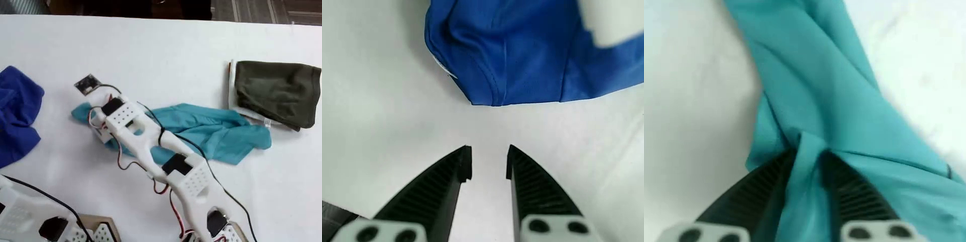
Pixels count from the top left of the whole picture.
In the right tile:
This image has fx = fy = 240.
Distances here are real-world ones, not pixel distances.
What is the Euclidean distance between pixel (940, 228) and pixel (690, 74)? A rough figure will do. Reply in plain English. 16 cm or so.
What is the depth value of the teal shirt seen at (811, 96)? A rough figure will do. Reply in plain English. Its depth is about 12 cm.
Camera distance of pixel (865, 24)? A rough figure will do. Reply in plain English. Somewhere near 11 cm.
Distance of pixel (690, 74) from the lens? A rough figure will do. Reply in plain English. Pixel (690, 74) sits about 13 cm away.
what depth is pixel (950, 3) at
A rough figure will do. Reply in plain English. Maybe 11 cm.
